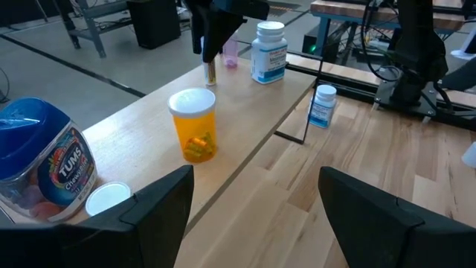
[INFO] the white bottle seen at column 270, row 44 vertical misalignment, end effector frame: Up by 6.1 cm.
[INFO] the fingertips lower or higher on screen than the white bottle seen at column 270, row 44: Lower.
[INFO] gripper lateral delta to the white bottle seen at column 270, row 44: Right by 3.3 cm.
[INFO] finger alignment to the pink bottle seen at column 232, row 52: Left by 2.4 cm / up by 4.9 cm.
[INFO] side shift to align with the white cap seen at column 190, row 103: Left by 5.5 cm.
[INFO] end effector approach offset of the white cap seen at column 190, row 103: 12.1 cm.
